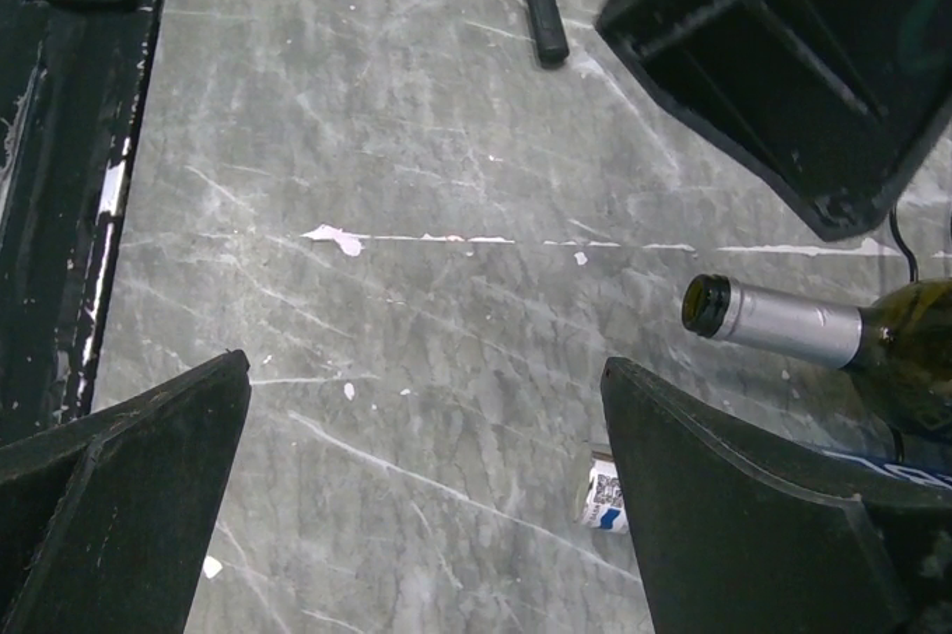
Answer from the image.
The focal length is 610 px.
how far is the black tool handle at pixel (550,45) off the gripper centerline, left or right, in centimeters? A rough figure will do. Right 7 centimeters.
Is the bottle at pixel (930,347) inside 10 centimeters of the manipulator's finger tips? No.
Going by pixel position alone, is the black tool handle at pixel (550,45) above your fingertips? Yes.
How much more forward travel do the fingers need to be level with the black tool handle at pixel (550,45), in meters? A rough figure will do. 0.26 meters.
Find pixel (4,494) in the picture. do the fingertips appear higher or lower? Higher.
